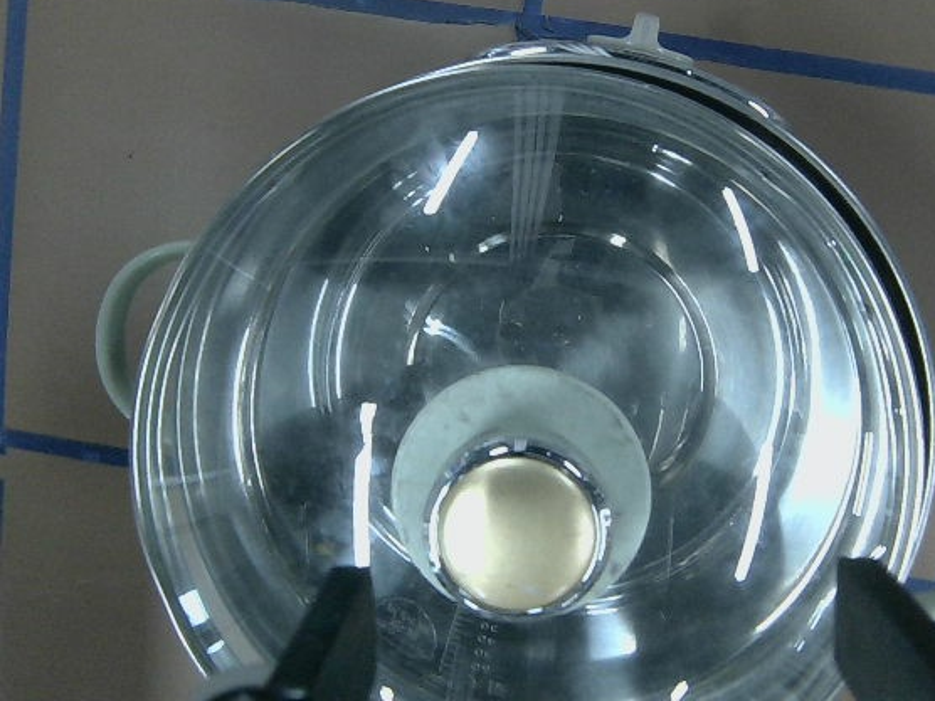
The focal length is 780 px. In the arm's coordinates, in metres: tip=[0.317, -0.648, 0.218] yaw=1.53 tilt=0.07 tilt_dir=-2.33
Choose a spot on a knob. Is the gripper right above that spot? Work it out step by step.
Knob: pixel (520, 525)
Spot straight below the gripper: (597, 536)
Gap right in the picture ≈ -0.018 m
Gap up in the picture ≈ 0.003 m
Picture right, in the arm's axes = (cos(yaw), sin(yaw)) = (cos(1.53), sin(1.53)) = (0.041, 0.999)
Picture up, in the arm's axes = (-sin(yaw), cos(yaw)) = (-0.999, 0.041)
Move = gap right * picture right + gap up * picture up = -0.018 * (0.041, 0.999) + 0.003 * (-0.999, 0.041) = (-0.004, -0.018) m
New position = tip + move = (0.317, -0.648) + (-0.004, -0.018) = (0.313, -0.666) m
Distance to move = sqrt((-0.004)^2 + (-0.018)^2) = 0.018 m
Lined up (within 0.02 m)? 0.018 < 0.02, so yes
